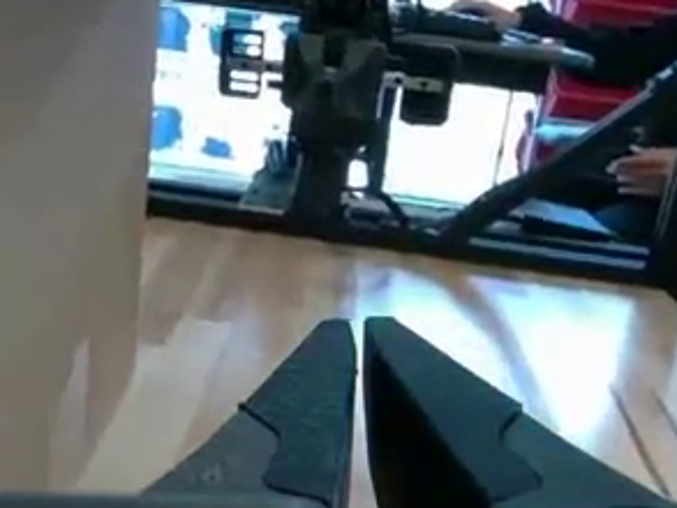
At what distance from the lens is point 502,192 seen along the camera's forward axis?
776mm

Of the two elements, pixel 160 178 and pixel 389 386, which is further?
pixel 160 178

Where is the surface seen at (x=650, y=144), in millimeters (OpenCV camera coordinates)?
(319, -114, 786)

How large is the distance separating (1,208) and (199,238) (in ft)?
1.62

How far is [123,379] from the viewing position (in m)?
0.42

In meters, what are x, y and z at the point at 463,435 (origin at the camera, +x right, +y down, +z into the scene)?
(0.011, 0.017, 0.071)

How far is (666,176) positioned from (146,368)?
0.60 metres

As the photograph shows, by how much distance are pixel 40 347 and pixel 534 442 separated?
0.750 ft

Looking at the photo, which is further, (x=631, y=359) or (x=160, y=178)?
(x=160, y=178)

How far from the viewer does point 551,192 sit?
880mm

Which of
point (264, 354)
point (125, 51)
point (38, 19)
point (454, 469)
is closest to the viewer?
point (454, 469)

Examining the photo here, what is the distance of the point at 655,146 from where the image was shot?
2.590 ft

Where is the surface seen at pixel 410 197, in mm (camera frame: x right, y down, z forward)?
(75, -62, 811)

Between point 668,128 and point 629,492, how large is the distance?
780 millimetres

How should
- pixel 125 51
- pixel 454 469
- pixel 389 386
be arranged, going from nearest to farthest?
pixel 454 469, pixel 389 386, pixel 125 51

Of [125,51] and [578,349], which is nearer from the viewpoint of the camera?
[125,51]

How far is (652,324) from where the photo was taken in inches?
26.58

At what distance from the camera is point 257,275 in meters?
0.63

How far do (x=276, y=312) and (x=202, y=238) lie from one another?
0.16 meters

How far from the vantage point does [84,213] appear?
29.1cm

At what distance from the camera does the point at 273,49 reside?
585mm

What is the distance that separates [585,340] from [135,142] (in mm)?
413

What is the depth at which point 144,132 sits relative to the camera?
0.37 meters
